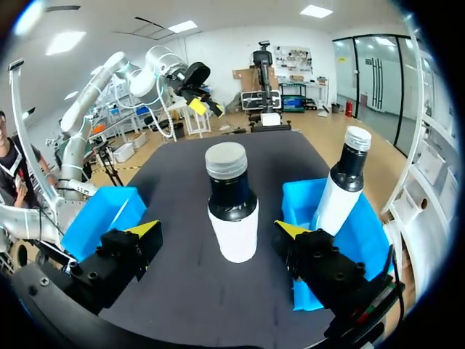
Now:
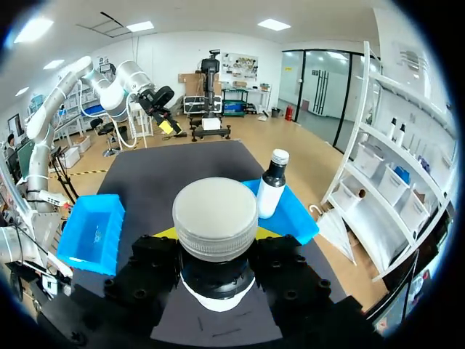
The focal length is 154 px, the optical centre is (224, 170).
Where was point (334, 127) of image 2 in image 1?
[394, 123]
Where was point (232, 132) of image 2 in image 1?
[292, 128]
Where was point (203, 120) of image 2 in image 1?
[262, 115]
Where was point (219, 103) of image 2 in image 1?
[278, 98]
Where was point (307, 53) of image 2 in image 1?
[356, 40]
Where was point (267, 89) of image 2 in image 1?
[324, 83]
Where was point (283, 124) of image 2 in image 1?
[344, 120]
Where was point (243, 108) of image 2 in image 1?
[302, 104]
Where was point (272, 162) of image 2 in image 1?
[346, 148]
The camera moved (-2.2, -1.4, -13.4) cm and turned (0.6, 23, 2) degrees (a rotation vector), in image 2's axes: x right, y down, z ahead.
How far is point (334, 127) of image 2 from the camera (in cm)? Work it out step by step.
In image 1: (394, 123)
Lens distortion: too large to triangulate
Depth by eye ≈ 277.1 cm
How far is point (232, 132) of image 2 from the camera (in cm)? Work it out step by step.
In image 1: (292, 128)
Lens distortion: too large to triangulate
Depth by eye ≈ 301.8 cm
